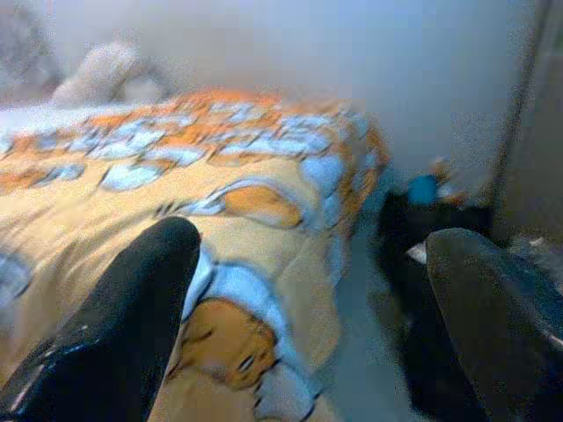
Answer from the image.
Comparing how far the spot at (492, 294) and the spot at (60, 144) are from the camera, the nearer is the spot at (492, 294).
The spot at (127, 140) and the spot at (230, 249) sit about 56.3 cm from each other.
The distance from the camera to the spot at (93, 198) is 56.1 cm.
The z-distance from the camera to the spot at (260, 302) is 38.9 cm.
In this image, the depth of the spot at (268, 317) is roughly 38.5 cm.
